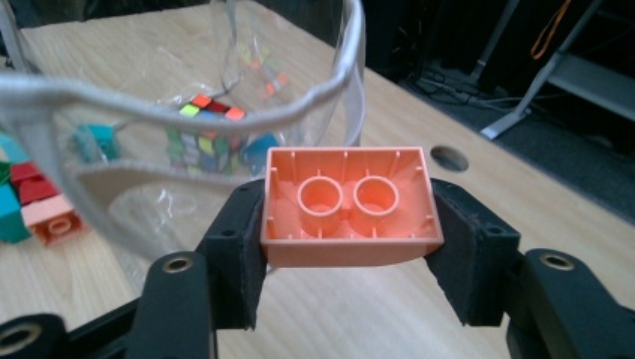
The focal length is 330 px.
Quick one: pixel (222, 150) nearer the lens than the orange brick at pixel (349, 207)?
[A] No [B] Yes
[A] No
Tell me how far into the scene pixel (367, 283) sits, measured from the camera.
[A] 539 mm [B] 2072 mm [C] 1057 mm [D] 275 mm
[D] 275 mm
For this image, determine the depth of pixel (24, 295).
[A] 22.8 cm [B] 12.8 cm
[A] 22.8 cm
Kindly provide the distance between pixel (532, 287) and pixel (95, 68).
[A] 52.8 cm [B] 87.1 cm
[A] 52.8 cm
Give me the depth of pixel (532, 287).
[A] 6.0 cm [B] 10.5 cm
[A] 6.0 cm
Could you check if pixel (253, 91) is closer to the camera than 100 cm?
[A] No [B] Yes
[B] Yes
